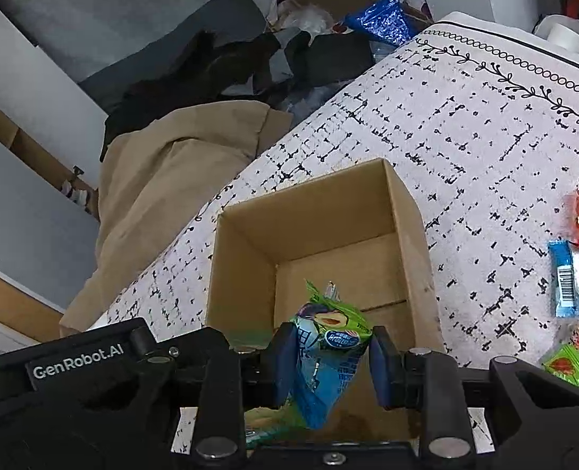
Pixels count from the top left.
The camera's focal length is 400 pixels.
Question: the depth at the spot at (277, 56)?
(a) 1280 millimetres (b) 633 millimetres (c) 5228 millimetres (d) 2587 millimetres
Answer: (a) 1280 millimetres

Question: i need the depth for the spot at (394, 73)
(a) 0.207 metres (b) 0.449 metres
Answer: (b) 0.449 metres

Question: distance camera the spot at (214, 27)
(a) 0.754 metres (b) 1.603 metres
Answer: (b) 1.603 metres

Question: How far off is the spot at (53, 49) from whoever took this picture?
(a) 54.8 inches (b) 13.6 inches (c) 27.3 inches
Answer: (a) 54.8 inches

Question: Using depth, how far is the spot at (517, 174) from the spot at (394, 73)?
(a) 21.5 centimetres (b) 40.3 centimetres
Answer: (a) 21.5 centimetres

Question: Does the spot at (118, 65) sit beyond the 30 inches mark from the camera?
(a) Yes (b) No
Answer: (a) Yes

